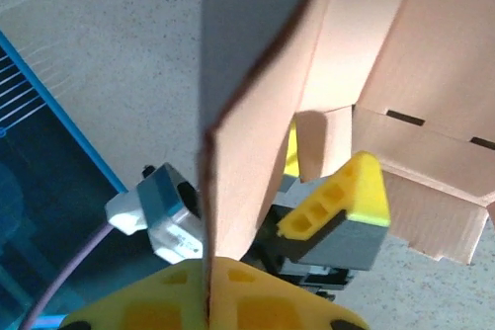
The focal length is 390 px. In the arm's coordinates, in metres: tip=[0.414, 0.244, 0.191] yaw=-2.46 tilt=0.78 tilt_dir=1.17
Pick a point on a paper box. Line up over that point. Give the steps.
Paper box: at (400, 41)
Going straight down, the gripper lands at: (434, 22)
Gap right in the image ~ -0.011 m
Gap up in the image ~ -0.013 m
Image right, in the arm's axes = (cos(yaw), sin(yaw)) = (cos(-2.46), sin(-2.46)) = (-0.777, -0.630)
Image up, in the arm's axes = (-sin(yaw), cos(yaw)) = (0.630, -0.777)
Move = gap right * image right + gap up * image up = -0.011 * (-0.777, -0.630) + (-0.013) * (0.630, -0.777) = (0.000, 0.017) m
New position = tip + move = (0.414, 0.244) + (0.000, 0.017) = (0.414, 0.261) m
Length of the move = sqrt(0.000**2 + 0.017**2) = 0.017 m
Lined up before moving (within 0.02 m)? 0.017 < 0.02, so yes
